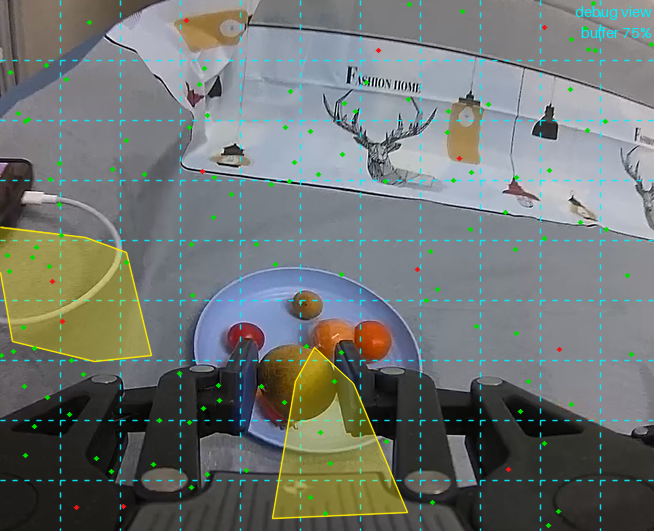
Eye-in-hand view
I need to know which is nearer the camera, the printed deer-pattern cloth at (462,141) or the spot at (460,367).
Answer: The spot at (460,367).
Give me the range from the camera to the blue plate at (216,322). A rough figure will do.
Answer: 381 mm.
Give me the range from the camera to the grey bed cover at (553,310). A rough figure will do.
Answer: 507 mm.
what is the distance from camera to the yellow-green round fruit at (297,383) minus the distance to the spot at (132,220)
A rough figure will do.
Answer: -243 mm.
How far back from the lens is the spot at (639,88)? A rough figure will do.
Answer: 691 mm.
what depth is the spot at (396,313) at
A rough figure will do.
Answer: 421 mm.
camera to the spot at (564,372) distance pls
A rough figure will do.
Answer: 431 mm.
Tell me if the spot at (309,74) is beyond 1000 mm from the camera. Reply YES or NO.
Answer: NO.
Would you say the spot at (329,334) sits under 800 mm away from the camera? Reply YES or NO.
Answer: YES.
